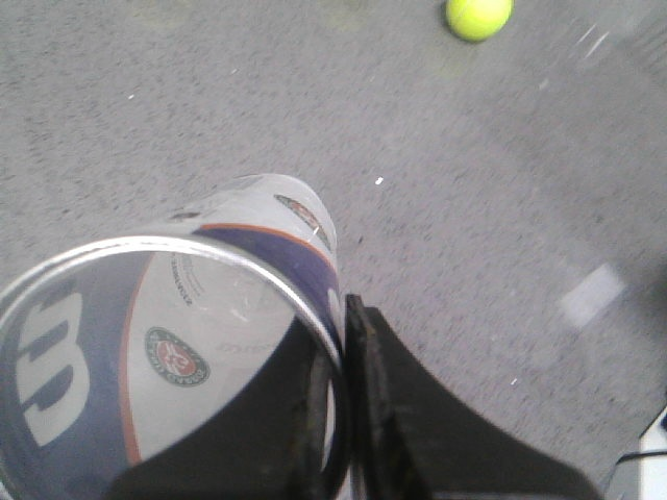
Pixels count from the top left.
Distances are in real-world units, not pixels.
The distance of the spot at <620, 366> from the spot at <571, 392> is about 5.6 centimeters.
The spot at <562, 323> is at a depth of 41.7 centimeters.
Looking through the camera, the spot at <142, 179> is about 37.6 centimeters away.
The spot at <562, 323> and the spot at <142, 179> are 34.7 centimeters apart.
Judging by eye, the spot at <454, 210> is 43.9 centimeters from the camera.
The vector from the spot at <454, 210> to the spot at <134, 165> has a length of 26.0 centimeters.
